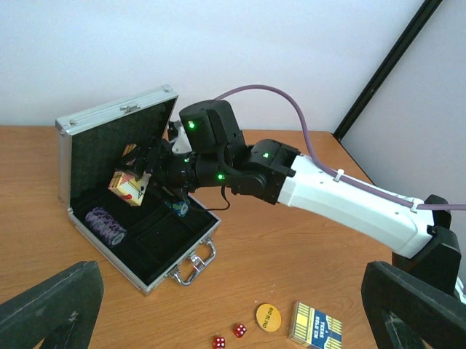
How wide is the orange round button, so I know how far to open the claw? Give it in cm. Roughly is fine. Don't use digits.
five centimetres

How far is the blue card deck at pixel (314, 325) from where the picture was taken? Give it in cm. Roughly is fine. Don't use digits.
fifty-one centimetres

